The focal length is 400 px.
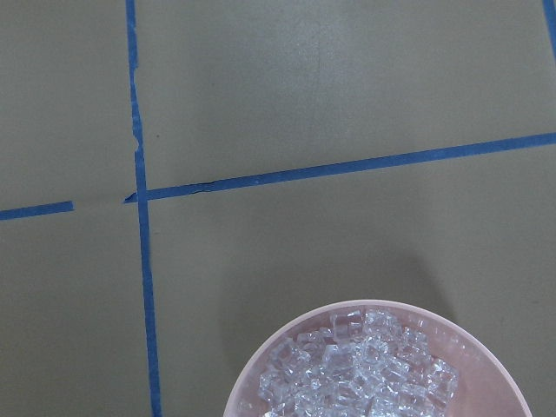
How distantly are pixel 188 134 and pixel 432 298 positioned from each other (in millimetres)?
275

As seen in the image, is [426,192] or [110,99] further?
[110,99]

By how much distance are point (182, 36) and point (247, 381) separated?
1.091 feet

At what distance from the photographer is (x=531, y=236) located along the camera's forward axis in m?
0.352

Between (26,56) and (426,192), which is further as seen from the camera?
(26,56)

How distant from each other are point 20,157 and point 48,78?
88 millimetres

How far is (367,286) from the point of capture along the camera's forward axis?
36.1 cm

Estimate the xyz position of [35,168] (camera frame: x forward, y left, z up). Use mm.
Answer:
(410, 249, 39)

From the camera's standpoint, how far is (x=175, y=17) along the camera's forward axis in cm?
41.3

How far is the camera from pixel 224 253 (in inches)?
14.91

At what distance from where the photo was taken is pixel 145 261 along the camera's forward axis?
0.386 m

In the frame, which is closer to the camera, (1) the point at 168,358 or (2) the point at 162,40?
(1) the point at 168,358

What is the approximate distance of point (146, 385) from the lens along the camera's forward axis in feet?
1.220

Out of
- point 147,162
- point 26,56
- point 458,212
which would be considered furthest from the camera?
point 26,56

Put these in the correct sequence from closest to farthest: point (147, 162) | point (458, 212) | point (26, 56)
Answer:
point (458, 212) < point (147, 162) < point (26, 56)

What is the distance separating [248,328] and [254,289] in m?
0.036

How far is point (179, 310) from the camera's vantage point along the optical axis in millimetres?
377

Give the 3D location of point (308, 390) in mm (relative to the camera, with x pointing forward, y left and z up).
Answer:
(306, -23, -140)

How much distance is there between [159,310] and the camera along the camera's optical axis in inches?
14.92

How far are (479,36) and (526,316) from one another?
0.258 m

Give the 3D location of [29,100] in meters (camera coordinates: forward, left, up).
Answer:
(0.420, 0.262, 0.112)

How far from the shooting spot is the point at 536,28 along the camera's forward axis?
372mm

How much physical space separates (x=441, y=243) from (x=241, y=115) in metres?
0.222
